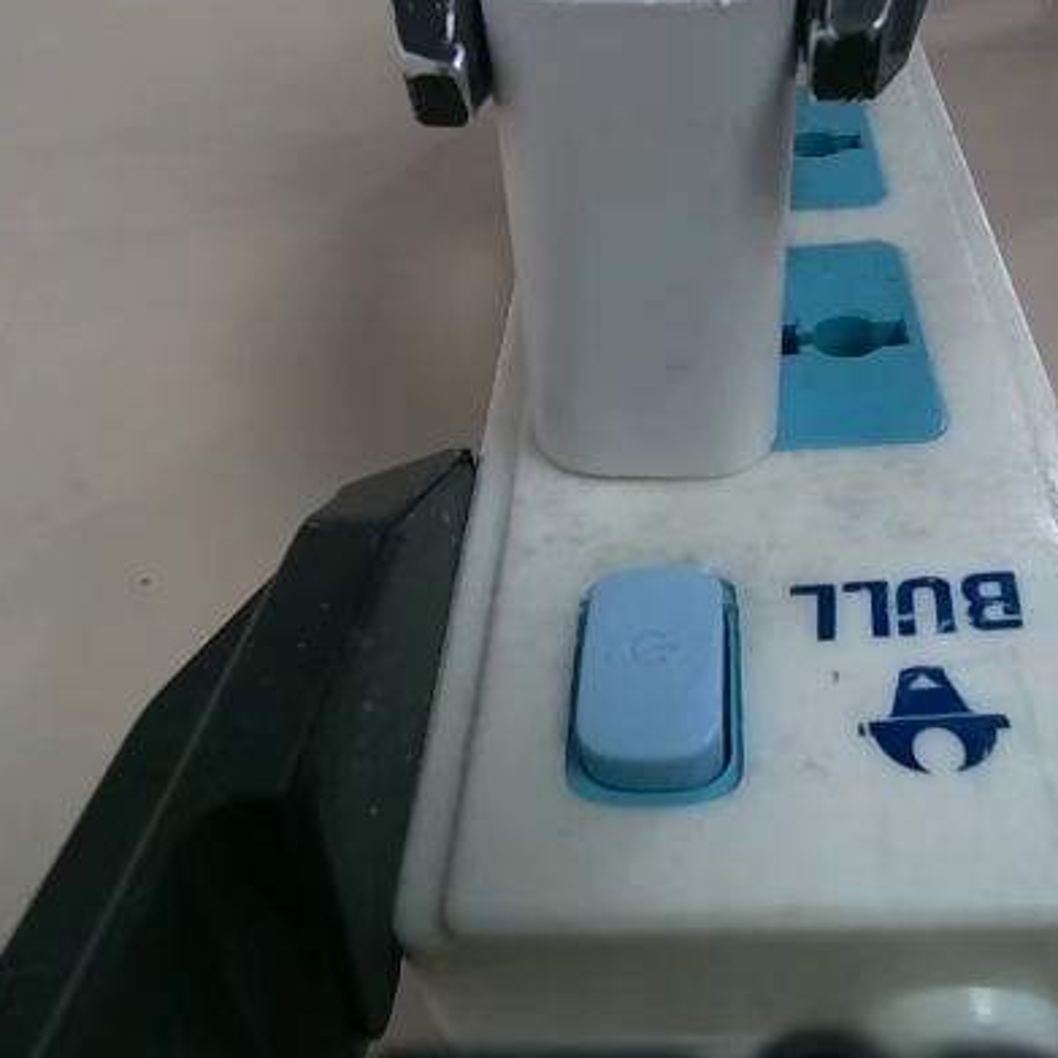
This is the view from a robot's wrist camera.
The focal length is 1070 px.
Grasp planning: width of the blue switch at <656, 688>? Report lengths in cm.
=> 1.1 centimetres.
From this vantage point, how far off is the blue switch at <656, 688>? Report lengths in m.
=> 0.076 metres.
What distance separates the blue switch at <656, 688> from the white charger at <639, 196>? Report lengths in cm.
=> 3.5 centimetres.
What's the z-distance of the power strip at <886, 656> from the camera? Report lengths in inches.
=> 3.0 inches.
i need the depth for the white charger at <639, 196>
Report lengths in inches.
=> 2.9 inches.
